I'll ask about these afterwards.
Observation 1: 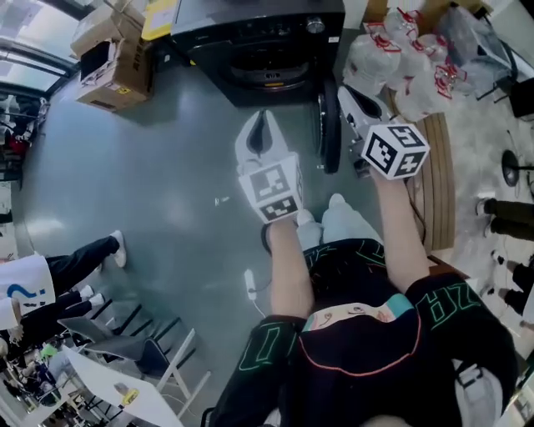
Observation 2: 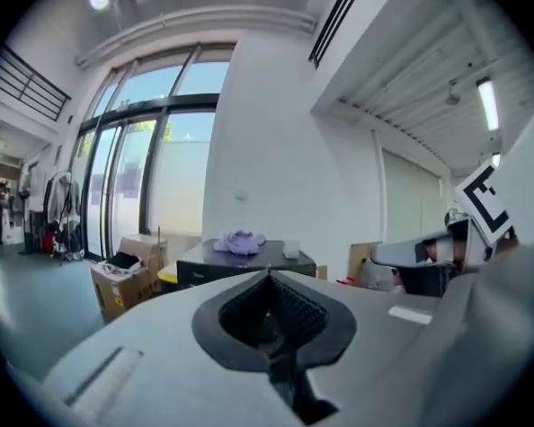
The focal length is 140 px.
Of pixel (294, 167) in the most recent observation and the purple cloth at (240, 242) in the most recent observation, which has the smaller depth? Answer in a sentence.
Of the purple cloth at (240, 242) in the most recent observation and pixel (294, 167) in the most recent observation, the one nearer the lens is the purple cloth at (240, 242) in the most recent observation.
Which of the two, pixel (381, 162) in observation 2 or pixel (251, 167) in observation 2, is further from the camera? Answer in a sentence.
Checking pixel (381, 162) in observation 2 against pixel (251, 167) in observation 2, the farther from the camera turns out to be pixel (381, 162) in observation 2.
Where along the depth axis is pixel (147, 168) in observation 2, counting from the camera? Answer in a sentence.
The photo places pixel (147, 168) in observation 2 at a depth of 1.39 m.
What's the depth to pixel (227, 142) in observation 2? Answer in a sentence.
The z-distance from the camera to pixel (227, 142) in observation 2 is 1.28 m.
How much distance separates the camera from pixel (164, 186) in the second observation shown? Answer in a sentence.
Pixel (164, 186) in the second observation shown appears at a camera distance of 1.47 m.
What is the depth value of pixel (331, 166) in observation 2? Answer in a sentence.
Pixel (331, 166) in observation 2 has a depth from the camera of 1.45 m.
